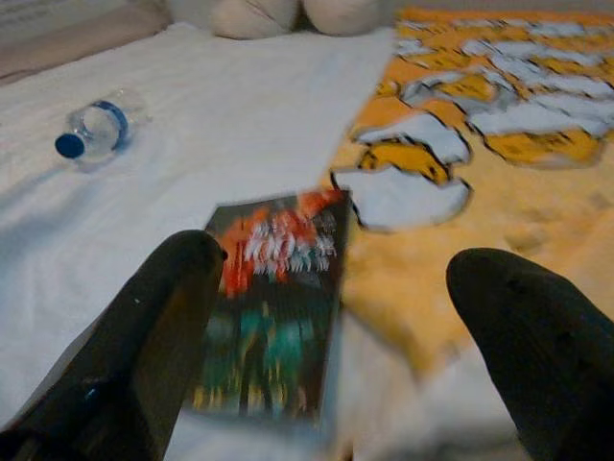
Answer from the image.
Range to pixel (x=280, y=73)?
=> 0.782 m
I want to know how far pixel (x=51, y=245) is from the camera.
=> 0.371 m
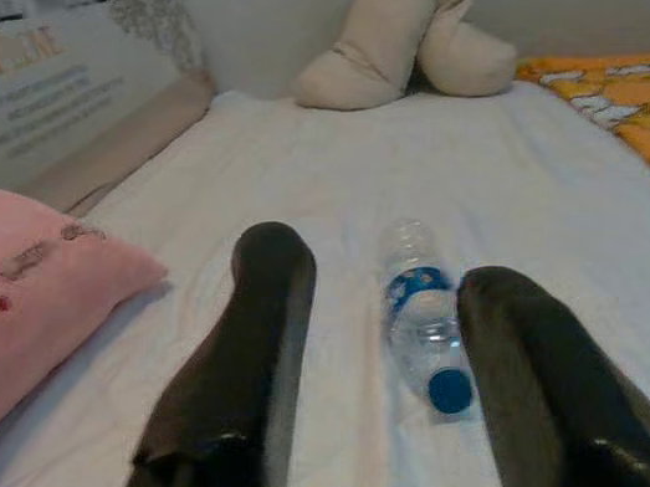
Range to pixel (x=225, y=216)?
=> 0.660 m
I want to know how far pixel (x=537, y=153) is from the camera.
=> 0.740 m
